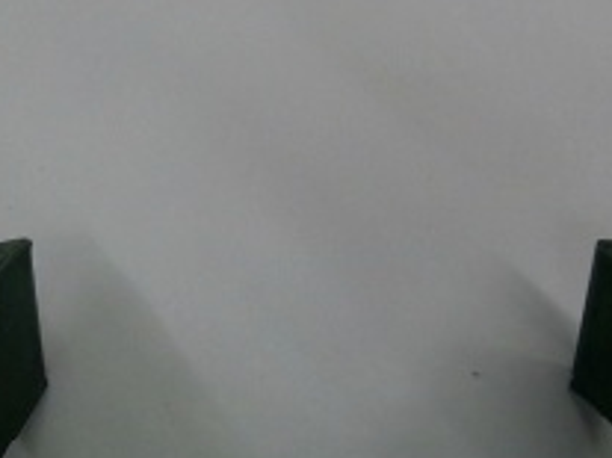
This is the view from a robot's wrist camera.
1. So how far away from us is the spot at pixel (181, 441) in this picture, in m?
0.095 m
2. Tell me how far into the scene the spot at pixel (592, 196) sits, measured from the camera. Report lengths in m.
0.120 m
3. Estimate how far from the lens the spot at pixel (539, 131) is. Report lengths in m.
0.126 m
4. Work out whether the spot at pixel (297, 72) or the spot at pixel (388, 367) is the more distant one.
the spot at pixel (297, 72)
5. Please report the distance between the lens and the spot at pixel (391, 385). Report lengths in m.
0.101 m
6. From where this photo was taken, how far away is the spot at pixel (238, 353), in m?
0.102 m
